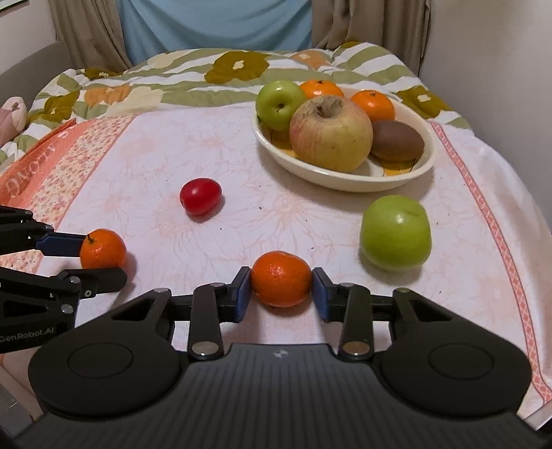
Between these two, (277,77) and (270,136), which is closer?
(270,136)

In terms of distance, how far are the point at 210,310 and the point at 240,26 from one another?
1.557 metres

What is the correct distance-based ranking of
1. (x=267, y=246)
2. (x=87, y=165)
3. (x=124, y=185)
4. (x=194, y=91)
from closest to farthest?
(x=267, y=246) → (x=124, y=185) → (x=87, y=165) → (x=194, y=91)

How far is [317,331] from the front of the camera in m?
0.148

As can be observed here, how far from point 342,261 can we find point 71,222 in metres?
0.266

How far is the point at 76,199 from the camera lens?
0.227 meters

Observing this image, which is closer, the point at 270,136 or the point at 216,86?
the point at 270,136

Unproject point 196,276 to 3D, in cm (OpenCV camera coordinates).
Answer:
(-5.9, 4.4, 17.3)

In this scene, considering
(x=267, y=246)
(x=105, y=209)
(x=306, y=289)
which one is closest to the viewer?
(x=306, y=289)

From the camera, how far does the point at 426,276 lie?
6.65 inches

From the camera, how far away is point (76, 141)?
31.3 cm

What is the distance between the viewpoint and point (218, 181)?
23.7cm

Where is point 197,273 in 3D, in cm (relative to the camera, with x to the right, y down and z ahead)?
(-5.9, 4.2, 17.5)

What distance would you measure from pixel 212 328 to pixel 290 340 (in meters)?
0.092

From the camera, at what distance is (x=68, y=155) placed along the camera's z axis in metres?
0.290

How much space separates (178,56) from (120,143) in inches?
38.82

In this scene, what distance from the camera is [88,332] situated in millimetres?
52

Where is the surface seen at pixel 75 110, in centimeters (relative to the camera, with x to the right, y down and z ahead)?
(-83.1, -42.2, 73.6)

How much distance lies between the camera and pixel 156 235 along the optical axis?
7.71 inches

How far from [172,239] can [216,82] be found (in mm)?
813

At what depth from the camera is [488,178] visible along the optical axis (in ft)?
0.777

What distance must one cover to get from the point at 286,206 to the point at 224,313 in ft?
0.435

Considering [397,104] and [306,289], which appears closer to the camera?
[306,289]
